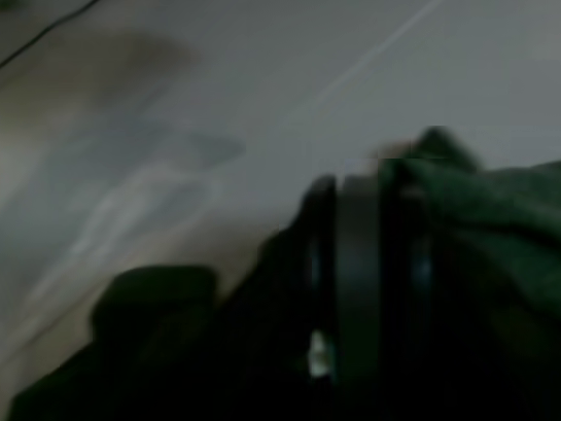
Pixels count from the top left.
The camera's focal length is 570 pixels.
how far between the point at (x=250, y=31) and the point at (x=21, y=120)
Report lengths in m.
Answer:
0.200 m
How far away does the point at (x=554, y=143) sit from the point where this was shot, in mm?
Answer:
191 mm
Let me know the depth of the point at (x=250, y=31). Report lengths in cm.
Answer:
35.3 cm
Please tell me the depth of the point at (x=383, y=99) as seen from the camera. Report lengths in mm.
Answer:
259 mm
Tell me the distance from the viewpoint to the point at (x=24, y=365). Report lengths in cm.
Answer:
30.0 cm
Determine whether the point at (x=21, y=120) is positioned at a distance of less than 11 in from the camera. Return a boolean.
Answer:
false
